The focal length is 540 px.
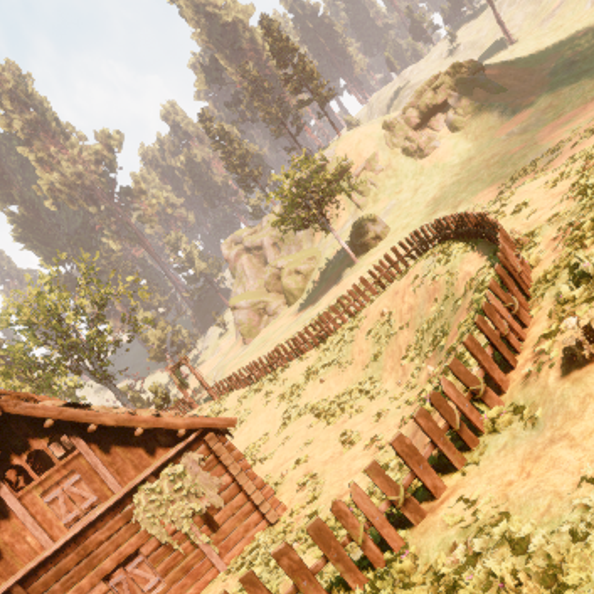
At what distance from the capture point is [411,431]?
14.8 m

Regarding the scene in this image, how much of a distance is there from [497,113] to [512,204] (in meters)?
35.6

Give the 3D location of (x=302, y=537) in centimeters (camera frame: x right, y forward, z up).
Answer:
(18, 1400, -637)

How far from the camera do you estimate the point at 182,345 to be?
262 ft

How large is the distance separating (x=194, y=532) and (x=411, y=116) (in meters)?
51.3

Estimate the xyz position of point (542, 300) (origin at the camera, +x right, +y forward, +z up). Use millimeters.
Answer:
(5258, 11037, -88)

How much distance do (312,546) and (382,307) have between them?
12864mm

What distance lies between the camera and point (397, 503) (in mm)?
8140

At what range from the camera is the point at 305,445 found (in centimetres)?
2132

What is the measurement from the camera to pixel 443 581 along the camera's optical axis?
21.1 feet

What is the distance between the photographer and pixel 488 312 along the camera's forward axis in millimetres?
10091

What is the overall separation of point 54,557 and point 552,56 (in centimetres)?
5979

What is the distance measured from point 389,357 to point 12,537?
14.1m

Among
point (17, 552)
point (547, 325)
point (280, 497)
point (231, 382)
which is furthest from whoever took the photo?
point (231, 382)

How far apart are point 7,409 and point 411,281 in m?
14.5

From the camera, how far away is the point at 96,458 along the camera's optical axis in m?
15.5

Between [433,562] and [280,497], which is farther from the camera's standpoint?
[280,497]

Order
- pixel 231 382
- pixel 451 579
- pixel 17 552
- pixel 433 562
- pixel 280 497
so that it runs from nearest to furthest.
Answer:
pixel 451 579 < pixel 433 562 < pixel 17 552 < pixel 280 497 < pixel 231 382

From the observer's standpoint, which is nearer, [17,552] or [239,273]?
[17,552]

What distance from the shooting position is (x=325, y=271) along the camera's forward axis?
53195mm

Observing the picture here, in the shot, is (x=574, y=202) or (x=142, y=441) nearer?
(x=574, y=202)

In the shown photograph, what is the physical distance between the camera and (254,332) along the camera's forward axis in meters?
61.8

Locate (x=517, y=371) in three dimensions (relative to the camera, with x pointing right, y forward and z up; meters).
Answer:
(4.17, 9.75, -1.41)
